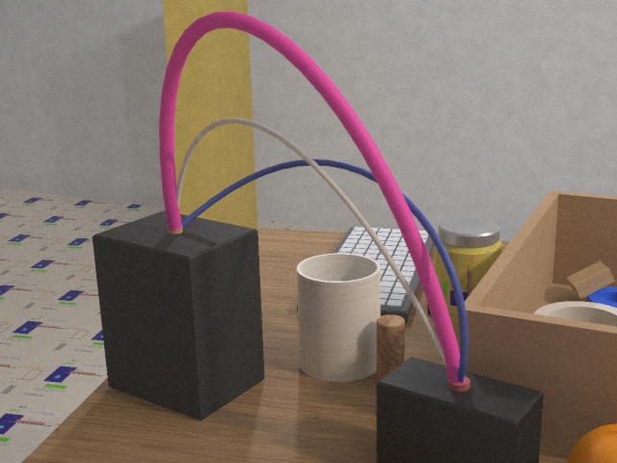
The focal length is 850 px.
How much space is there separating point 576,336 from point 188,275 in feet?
1.065

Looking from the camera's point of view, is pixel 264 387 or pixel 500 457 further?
pixel 264 387

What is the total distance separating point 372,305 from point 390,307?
0.150m

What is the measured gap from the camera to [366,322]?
0.824 meters

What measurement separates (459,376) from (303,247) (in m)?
0.600

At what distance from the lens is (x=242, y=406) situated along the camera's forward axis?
31.27 inches

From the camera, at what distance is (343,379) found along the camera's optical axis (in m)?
0.833

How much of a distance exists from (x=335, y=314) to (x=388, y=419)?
0.165 m

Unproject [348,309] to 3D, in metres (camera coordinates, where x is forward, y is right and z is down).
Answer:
(0.810, 0.038, 0.074)

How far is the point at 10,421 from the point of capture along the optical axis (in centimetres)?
230.7

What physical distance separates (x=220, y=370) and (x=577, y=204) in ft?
1.631

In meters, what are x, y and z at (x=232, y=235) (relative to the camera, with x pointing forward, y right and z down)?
(0.774, -0.069, 0.004)

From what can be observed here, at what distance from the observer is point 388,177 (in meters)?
0.625

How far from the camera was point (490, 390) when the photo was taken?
645 millimetres

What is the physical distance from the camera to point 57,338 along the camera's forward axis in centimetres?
280.2

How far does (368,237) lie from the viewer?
1.203 metres

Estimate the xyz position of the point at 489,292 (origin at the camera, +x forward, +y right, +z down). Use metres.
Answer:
(0.735, 0.158, 0.054)

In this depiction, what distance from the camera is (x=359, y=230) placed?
1238 millimetres

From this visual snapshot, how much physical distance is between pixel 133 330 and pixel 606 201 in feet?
1.880
